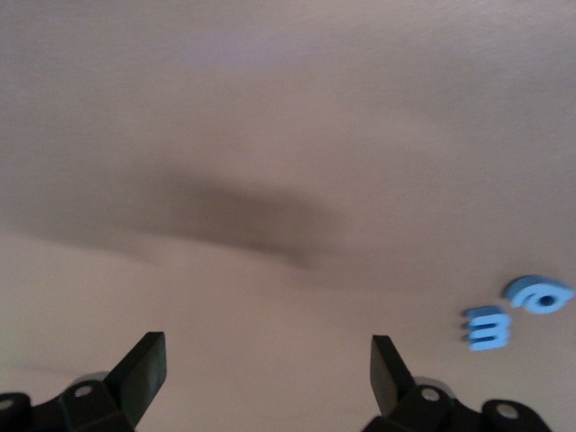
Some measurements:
The spot at (446, 57) vs the spot at (212, 365): is the first one farther from the camera?
1. Yes
2. No
Answer:
2
Please report the distance between the lens and the spot at (388, 268).
1. 0.103m
2. 0.214m
3. 0.049m
Answer:
2
How far is the spot at (54, 39) from the spot at (446, 57)?
1. 0.103m
2. 0.167m
3. 0.438m
4. 0.271m
Answer:
2
I'd like the distance from the camera to the spot at (261, 255).
1. 0.048m
2. 0.210m
3. 0.023m
4. 0.100m
Answer:
2
